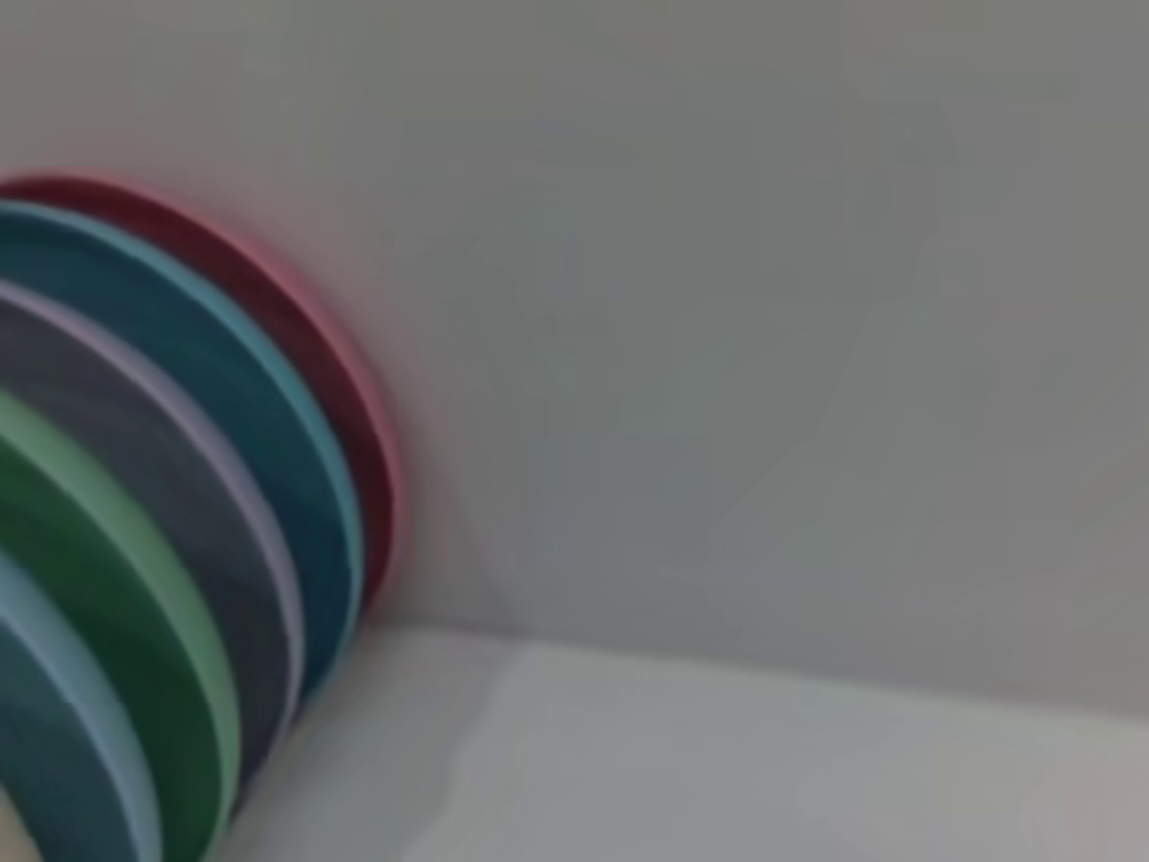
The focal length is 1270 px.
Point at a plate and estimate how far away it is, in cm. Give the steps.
Position in the image: (76, 374)
Endpoints: (45, 299), (294, 710)
Span in the image = sqrt((294 - 45)^2 + (710 - 299)^2) = 481 px
Real span ≈ 13.4 cm
Depth = focal length * real span / span in the image = 1270 * 13.4 / 481 = 35.4 cm
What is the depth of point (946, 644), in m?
0.402
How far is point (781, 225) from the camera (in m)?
0.346
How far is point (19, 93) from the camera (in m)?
0.399
